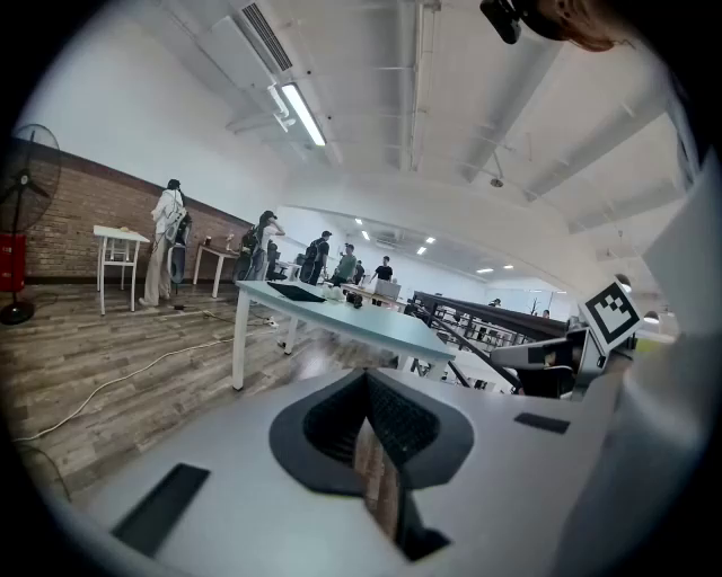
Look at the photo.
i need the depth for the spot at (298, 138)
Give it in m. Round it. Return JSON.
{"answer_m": 2.4}
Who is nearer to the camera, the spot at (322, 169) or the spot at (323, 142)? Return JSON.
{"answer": "spot at (323, 142)"}
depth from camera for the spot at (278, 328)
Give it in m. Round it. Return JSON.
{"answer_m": 2.1}
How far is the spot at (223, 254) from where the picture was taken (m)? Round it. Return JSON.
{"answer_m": 2.2}
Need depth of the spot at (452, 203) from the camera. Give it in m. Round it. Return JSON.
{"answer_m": 2.9}
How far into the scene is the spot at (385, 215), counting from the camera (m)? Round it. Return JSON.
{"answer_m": 3.2}
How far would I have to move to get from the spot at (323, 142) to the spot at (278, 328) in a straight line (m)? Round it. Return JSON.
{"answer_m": 2.9}
